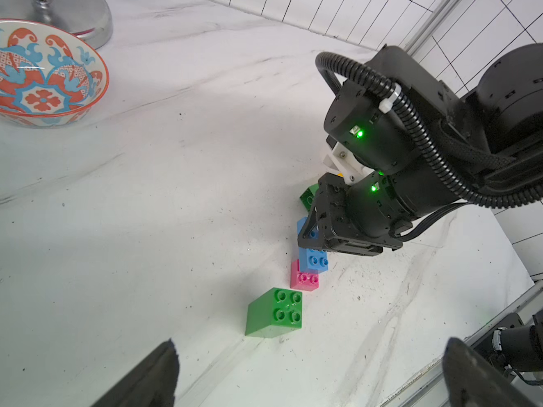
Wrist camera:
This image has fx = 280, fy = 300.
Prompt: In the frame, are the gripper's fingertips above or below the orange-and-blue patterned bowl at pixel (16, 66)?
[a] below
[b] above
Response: a

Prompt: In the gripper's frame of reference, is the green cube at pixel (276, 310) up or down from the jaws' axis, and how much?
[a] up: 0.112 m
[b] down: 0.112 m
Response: b

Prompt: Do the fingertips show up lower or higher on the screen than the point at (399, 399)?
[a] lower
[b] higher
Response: b

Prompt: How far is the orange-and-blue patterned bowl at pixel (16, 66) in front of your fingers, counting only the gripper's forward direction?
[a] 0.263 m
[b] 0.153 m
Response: a

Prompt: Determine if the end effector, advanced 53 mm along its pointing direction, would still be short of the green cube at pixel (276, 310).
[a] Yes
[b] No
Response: a

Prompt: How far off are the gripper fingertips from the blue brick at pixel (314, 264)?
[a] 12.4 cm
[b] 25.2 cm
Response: b

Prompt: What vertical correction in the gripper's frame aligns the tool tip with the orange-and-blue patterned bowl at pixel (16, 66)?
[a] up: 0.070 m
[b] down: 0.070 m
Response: a

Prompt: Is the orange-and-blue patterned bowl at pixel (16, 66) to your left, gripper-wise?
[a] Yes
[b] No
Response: a

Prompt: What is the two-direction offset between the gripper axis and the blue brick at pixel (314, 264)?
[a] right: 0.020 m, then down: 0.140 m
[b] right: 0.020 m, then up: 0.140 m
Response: a

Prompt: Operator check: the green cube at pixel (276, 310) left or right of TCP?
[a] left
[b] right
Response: a

